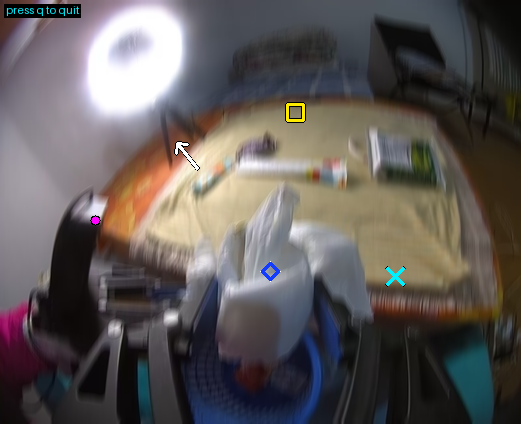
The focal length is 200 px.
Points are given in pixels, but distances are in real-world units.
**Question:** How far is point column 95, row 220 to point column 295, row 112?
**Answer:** 52.0 cm

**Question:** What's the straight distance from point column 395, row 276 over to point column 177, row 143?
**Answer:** 71.4 cm

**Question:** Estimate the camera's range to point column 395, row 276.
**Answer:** 18.6 cm

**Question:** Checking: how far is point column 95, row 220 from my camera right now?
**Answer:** 8.8 cm

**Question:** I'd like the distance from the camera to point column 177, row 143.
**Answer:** 61.7 cm

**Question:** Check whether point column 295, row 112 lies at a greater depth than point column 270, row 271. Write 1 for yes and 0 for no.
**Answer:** 1

